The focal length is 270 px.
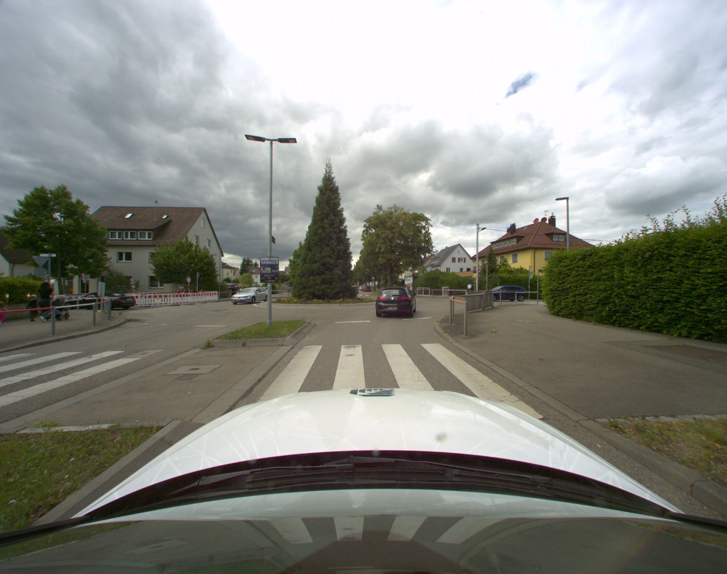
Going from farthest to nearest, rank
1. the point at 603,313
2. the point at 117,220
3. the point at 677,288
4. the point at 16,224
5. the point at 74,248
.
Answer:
the point at 117,220 > the point at 74,248 > the point at 16,224 > the point at 603,313 > the point at 677,288

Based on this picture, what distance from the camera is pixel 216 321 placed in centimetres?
1247

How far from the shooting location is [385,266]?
44998mm

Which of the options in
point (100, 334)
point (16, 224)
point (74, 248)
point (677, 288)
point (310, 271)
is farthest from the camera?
point (74, 248)

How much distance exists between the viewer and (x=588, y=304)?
31.2 feet

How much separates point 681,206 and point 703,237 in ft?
3.50

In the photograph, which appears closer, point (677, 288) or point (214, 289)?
point (677, 288)

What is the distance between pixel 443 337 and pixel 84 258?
1496 inches

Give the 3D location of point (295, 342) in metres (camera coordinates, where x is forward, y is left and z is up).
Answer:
(7.35, 1.97, -1.51)

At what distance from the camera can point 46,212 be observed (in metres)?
26.0

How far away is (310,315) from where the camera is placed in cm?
1385

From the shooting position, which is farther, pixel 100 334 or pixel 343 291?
pixel 343 291

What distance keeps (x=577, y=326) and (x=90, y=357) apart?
1301cm

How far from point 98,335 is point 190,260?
24.2 m

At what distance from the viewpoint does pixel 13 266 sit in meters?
34.3

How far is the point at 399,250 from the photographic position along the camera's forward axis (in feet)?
139

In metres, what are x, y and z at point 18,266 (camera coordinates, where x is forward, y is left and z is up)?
(34.69, 44.65, 2.34)

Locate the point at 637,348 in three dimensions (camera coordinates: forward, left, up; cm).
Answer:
(573, -566, -131)

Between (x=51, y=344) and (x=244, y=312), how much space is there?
28.3ft

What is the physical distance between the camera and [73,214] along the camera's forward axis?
88.8 feet

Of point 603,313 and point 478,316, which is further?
point 478,316

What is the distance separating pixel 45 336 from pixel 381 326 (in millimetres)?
10757

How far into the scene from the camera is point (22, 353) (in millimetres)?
6766
